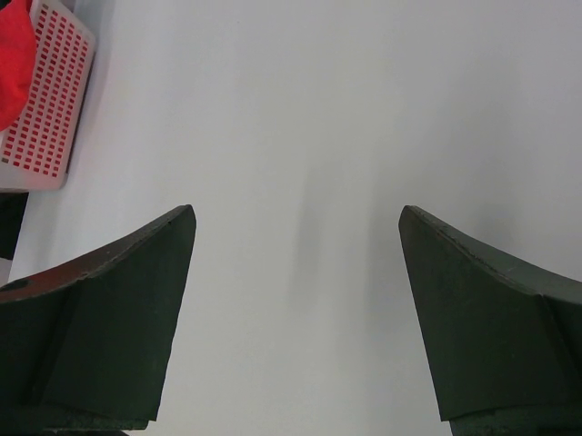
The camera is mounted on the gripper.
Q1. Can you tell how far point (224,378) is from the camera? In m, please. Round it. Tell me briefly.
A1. Point (224,378) lies at roughly 0.28 m from the camera.

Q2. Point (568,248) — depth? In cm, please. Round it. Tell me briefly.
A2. The camera sees point (568,248) at a depth of 19 cm.

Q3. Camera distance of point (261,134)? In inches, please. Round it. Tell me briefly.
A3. Point (261,134) lies at roughly 13 in from the camera.

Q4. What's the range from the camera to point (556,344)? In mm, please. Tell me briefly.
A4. From the lens, point (556,344) is about 67 mm away.

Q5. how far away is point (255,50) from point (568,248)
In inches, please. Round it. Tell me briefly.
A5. The segment joining point (568,248) and point (255,50) has a length of 12 in.

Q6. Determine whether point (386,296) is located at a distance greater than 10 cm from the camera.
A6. Yes.

